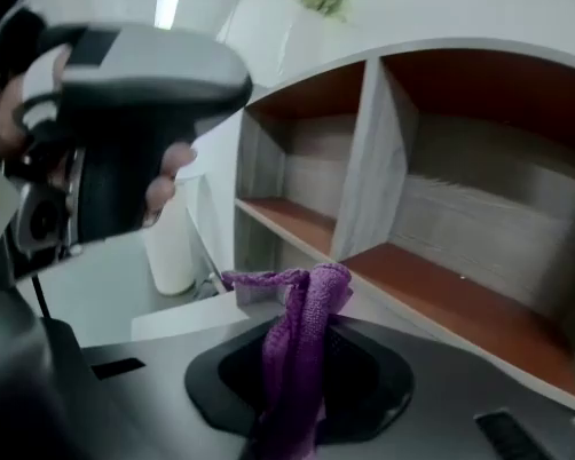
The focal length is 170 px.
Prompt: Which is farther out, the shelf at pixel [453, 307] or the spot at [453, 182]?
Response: The spot at [453, 182].

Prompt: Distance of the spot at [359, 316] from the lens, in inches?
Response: Approx. 12.3in.

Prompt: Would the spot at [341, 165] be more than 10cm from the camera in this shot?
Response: Yes.

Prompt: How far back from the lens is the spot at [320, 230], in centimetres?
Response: Approx. 25.7cm.

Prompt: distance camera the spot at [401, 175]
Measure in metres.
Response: Approx. 0.200m.

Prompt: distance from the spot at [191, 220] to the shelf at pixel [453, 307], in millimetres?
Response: Approx. 2428mm.

